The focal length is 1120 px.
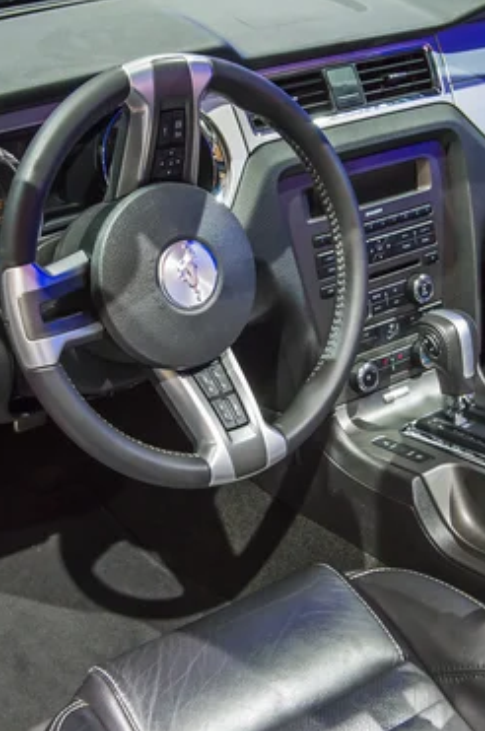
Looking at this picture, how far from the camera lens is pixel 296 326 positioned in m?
2.05

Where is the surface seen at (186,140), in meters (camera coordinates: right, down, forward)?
(-0.07, -0.29, 1.43)

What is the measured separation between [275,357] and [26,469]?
71 centimetres

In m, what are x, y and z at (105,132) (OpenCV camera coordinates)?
(-0.20, -0.34, 1.62)

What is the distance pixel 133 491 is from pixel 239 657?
0.98m

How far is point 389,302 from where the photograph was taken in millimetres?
2165

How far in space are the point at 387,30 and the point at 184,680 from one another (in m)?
1.27

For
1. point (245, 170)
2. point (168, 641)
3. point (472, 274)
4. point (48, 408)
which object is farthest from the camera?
point (472, 274)

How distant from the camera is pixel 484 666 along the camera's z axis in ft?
5.07

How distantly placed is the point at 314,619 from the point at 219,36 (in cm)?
99

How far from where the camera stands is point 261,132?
1894 mm

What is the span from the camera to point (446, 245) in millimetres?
2243

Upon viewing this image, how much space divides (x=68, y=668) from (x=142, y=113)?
50.2 inches

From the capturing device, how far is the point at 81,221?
4.70 feet

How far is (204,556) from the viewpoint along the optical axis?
2.42 m

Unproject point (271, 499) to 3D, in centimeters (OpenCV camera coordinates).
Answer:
(6, 27, 227)

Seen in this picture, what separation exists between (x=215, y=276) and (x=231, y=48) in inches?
24.6

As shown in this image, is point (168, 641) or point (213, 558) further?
point (213, 558)

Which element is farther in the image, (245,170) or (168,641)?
(245,170)

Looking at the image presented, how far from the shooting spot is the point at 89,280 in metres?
1.38

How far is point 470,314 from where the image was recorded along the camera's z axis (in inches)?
90.6

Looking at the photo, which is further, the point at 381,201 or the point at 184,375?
the point at 381,201

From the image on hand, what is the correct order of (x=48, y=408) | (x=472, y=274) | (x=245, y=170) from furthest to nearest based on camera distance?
1. (x=472, y=274)
2. (x=245, y=170)
3. (x=48, y=408)
